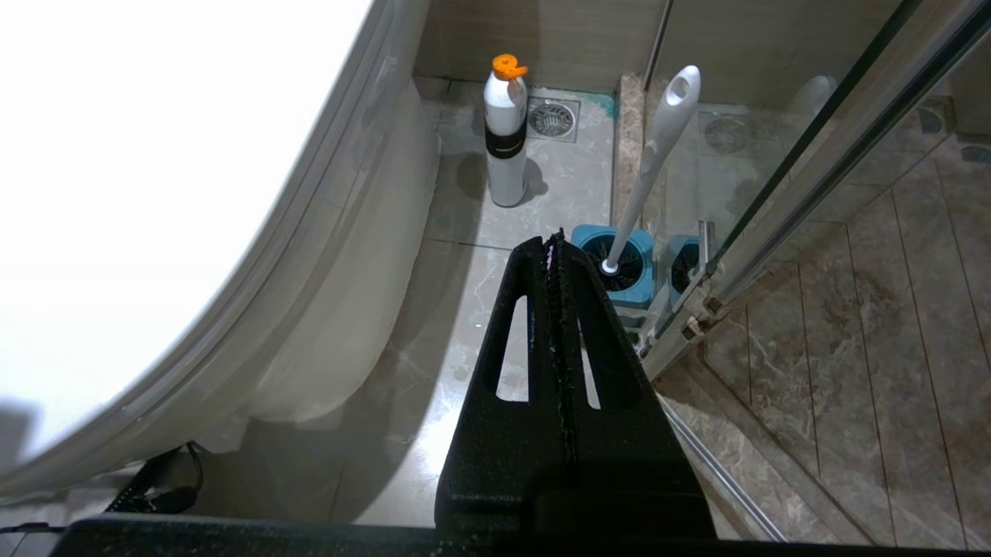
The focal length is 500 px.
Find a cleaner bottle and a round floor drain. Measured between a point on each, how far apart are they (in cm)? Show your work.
Cleaner bottle: pixel (504, 86), depth ≈ 61.3 cm
Round floor drain: pixel (552, 118), depth ≈ 89.2 cm
Difference in the image plane ≈ 10.4 cm
Depth difference = 89.2 − 61.3 = 27.9 cm
Straight-line distance = √(difference in the image plane² + depth difference²) = √(10.4² + 27.9²) = 29.8 cm
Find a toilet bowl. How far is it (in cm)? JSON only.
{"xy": [218, 141], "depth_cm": 35.8}
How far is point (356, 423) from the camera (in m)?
0.683
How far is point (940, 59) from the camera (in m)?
0.188
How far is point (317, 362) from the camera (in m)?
0.596
